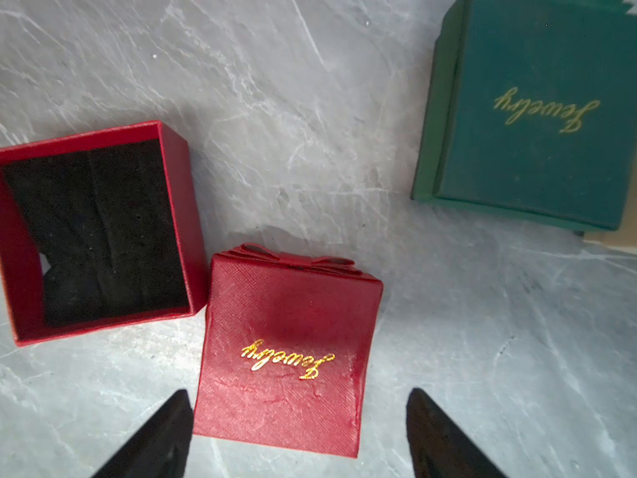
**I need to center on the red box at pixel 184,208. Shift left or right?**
left

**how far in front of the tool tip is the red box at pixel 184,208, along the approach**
6.6 cm

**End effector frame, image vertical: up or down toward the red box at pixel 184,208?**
up

